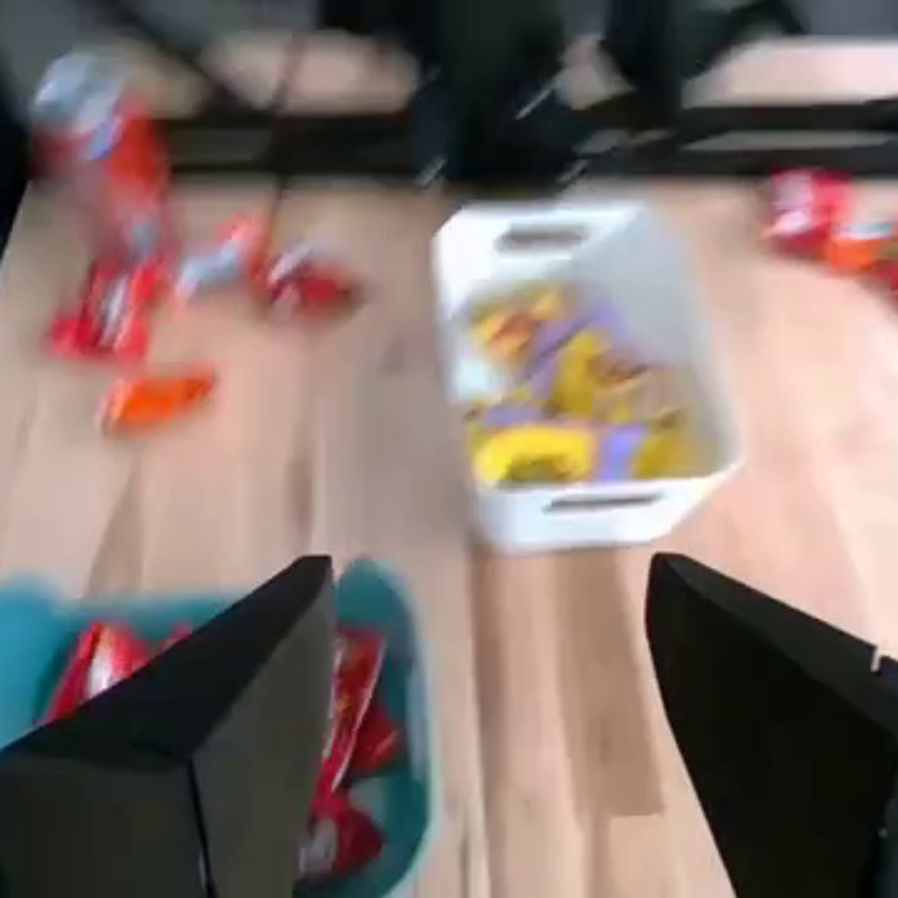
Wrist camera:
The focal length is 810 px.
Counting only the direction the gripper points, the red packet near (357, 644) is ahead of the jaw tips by 24.1 cm.
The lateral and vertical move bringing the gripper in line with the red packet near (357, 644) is 4.5 cm to the left and 17.3 cm down.
